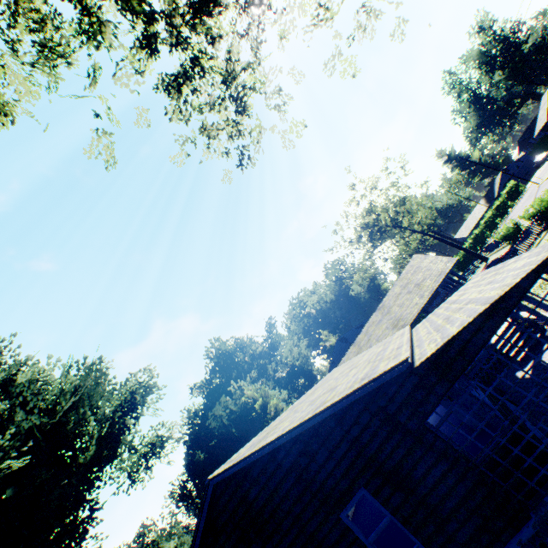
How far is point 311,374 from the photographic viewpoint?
5134 cm

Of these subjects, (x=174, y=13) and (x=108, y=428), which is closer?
(x=174, y=13)

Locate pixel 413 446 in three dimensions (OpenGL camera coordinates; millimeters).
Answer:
(3255, -4012, -6371)

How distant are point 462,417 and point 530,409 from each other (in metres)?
4.81

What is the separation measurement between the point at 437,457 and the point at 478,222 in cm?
8133

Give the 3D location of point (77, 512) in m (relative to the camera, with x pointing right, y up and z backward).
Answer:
(-20.34, -24.68, -28.36)

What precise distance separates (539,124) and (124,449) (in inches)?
2716

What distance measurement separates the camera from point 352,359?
736 inches

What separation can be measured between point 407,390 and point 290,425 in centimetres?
326

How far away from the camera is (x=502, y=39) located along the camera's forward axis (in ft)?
221

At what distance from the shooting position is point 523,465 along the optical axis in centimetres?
556

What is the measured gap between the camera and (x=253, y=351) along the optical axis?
52250 millimetres

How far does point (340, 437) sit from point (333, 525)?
218 centimetres

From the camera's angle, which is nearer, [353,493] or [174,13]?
[353,493]

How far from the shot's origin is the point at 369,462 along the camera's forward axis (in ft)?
22.1

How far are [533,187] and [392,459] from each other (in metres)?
59.9

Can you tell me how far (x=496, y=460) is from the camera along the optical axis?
20.1 feet

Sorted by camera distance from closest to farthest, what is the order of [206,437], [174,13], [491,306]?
1. [491,306]
2. [174,13]
3. [206,437]

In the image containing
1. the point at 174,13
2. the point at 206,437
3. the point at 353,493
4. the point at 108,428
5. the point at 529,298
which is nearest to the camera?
the point at 353,493

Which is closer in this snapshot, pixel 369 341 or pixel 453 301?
pixel 453 301

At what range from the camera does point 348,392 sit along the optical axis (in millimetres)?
6625

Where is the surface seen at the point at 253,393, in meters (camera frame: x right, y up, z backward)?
(-2.72, -16.14, -37.03)

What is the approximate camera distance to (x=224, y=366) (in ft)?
172
